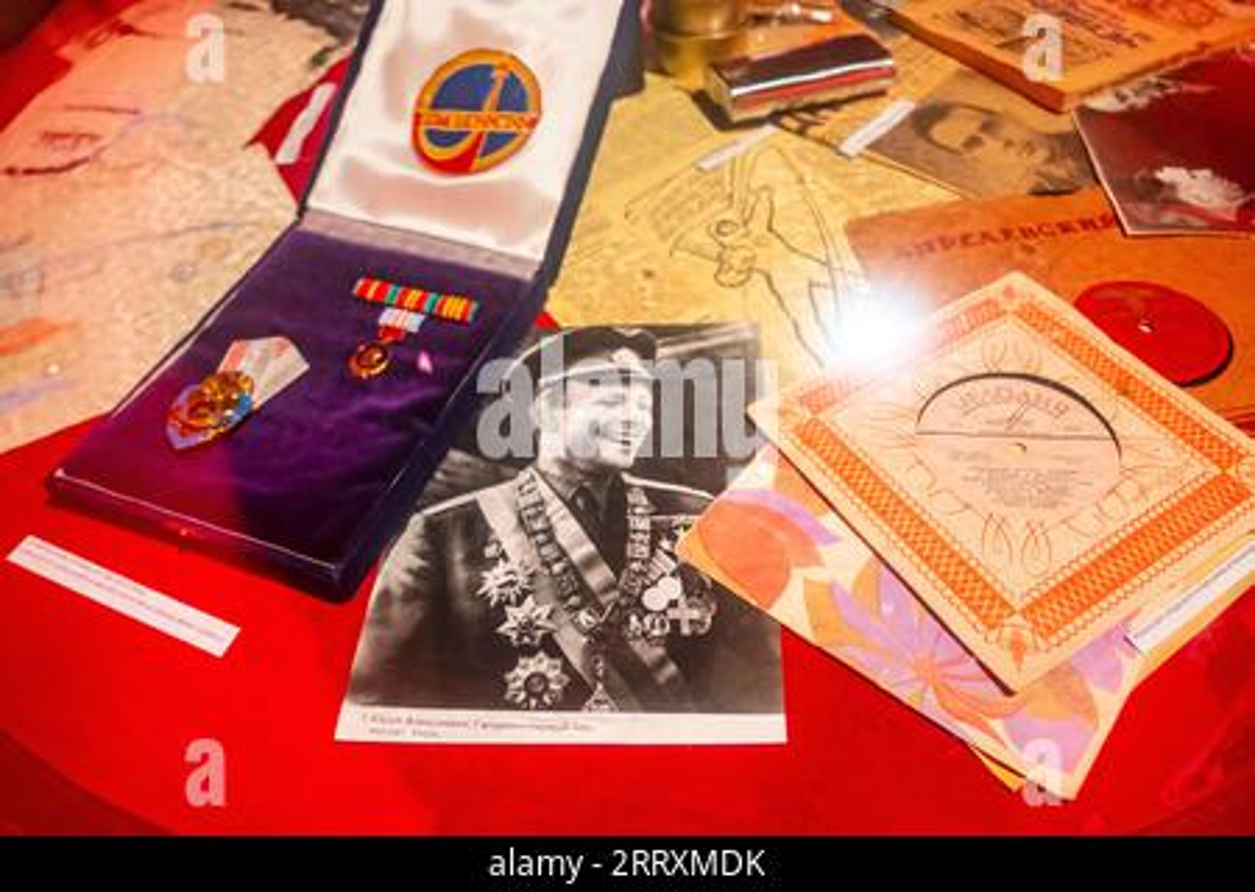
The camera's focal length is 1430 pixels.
The physical width of the black and white portrait photograph at x=578, y=558 comes out to 0.184 m.
